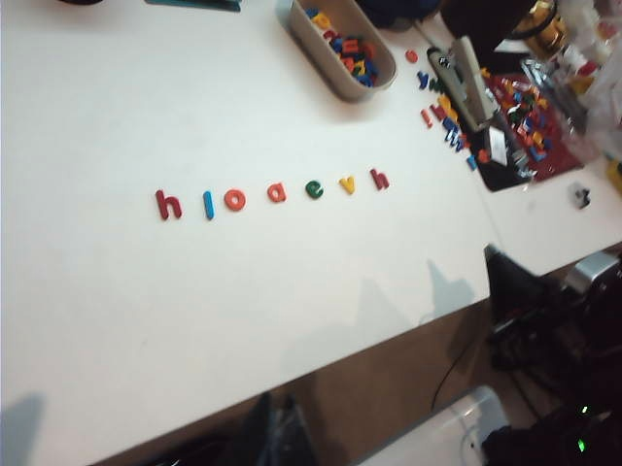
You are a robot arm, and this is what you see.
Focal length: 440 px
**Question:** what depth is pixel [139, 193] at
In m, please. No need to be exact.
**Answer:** 0.46 m.

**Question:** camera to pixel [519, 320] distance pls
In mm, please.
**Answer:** 477 mm.

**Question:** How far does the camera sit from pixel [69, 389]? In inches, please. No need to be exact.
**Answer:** 15 in.

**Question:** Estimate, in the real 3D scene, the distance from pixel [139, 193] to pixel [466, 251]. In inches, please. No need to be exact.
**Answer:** 19 in.

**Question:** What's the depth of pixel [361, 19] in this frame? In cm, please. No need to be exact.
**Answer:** 67 cm.

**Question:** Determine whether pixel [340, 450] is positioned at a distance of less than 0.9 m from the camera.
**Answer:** No.

